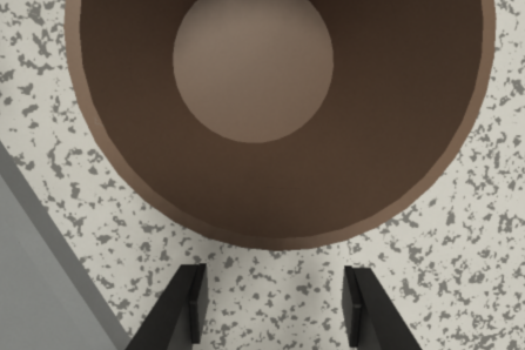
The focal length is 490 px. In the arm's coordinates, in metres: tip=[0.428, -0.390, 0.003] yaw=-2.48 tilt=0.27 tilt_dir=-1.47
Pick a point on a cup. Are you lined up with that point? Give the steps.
Cup: at (280, 42)
Going straight down, the gripper lands at: (253, 223)
Gap right in the image ≈ 0.009 m
Gap up in the image ≈ 0.068 m
Image right, in the arm's axes = (cos(yaw), sin(yaw)) = (cos(-2.48), sin(-2.48)) = (-0.789, -0.614)
Image up, in the arm's axes = (-sin(yaw), cos(yaw)) = (0.614, -0.789)
Move = gap right * image right + gap up * image up = 0.009 * (-0.789, -0.614) + 0.068 * (0.614, -0.789) = (0.035, -0.059) m
New position = tip + move = (0.428, -0.390) + (0.035, -0.059) = (0.463, -0.449) m
Distance to move = sqrt(0.035^2 + (-0.059)^2) = 0.069 m
Lined up (within 0.02 m)? 0.069 >= 0.02, so no
